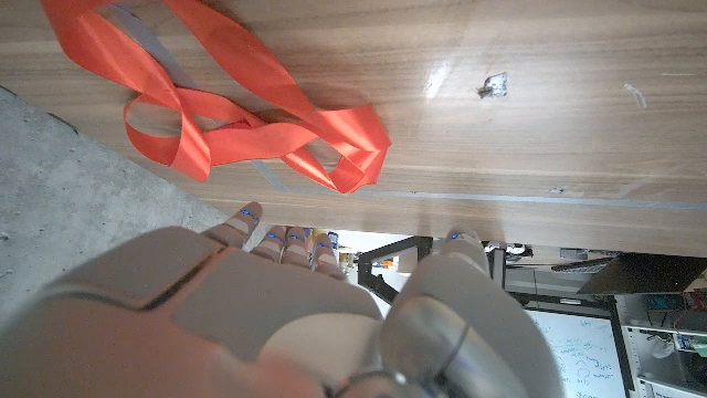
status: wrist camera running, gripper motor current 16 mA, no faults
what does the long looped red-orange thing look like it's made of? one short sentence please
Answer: it looks like shiny satin fabric.
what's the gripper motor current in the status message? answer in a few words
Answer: 16 mA
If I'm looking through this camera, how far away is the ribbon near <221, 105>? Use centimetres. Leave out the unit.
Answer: 24.1
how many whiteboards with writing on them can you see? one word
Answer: one
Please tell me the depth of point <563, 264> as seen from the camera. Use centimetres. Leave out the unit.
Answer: 104.3
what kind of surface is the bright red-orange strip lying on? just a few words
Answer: a wood-grain tabletop
